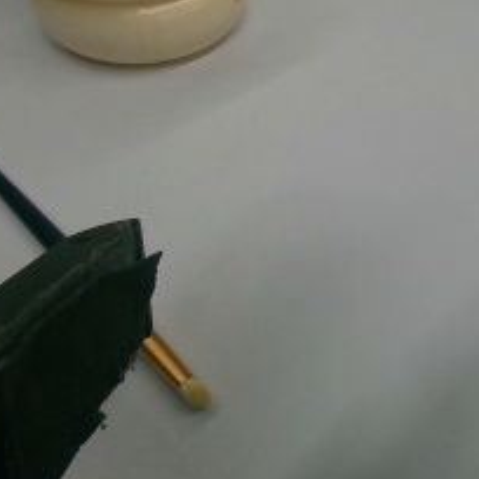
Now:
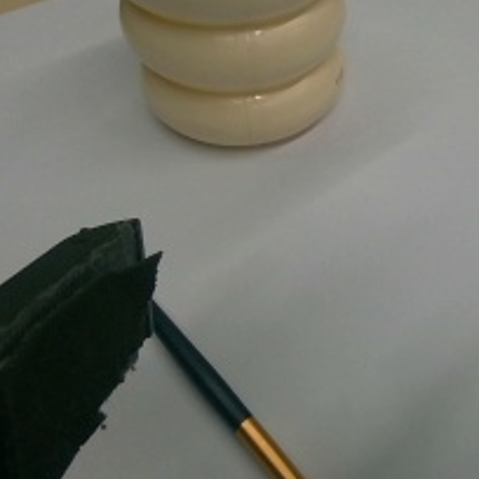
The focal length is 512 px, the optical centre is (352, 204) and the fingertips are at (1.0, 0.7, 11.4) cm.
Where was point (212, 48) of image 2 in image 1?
out of view
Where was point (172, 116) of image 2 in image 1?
[59, 30]
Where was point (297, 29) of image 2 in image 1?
out of view
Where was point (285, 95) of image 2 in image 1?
[178, 6]
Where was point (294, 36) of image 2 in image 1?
out of view
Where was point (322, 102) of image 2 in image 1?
[223, 19]
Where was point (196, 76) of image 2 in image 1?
out of view
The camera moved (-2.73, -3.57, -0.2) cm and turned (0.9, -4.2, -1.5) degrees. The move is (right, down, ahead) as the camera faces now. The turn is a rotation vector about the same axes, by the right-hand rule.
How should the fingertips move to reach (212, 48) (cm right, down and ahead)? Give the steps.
Match in image 1: out of view, so can't triangulate
Depth ≈ 20.4 cm
Right of the camera = (x - centre x) × depth / focal length = (212 - 352) × 20.4 / 512 = -5.6 cm
Down from the camera = (y - centre y) × depth / focal length = (48 - 204) × 20.4 / 512 = -6.2 cm
Offset = (right, down, depth) - fingertips = (-5.6, -6.2, 20.4) - (1.0, 0.7, 11.4) = (-6.6, -6.9, 9.0) cm
Is that point where the fingertips would close? no
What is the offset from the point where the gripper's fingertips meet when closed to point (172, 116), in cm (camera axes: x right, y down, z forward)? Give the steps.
Match in image 1: (59, 30)
Lens distortion: small
Corrected for the turn = (59, 30) rotated by (-0.9, 4.2, 1.5) degrees = (113, 38)
Parallax in y = 38 - 116 = -78 px
Pixels from centre = 38 - 204 = -166 px
Depth = (focal length × move down - pixels from centre × move ahead) / parallax = (512 × (-3.57) - (-166) × (-0.2)) / (-78) = (-1827.84 - 33.2) / (-78) = -1861.04 / (-78) = 23.9 cm
Right of the camera = (x - centre x) × depth / focal length = (172 - 352) × 23.9 / 512 = -8.4 cm
Down from the camera = (y - centre y) × depth / focal length = (116 - 204) × 23.9 / 512 = -4.1 cm
Offset = (right, down, depth) - fingertips = (-8.4, -4.1, 23.9) - (1.0, 0.7, 11.4) = (-9.4, -4.8, 12.5) cm
Is that point where the fingertips would close? no
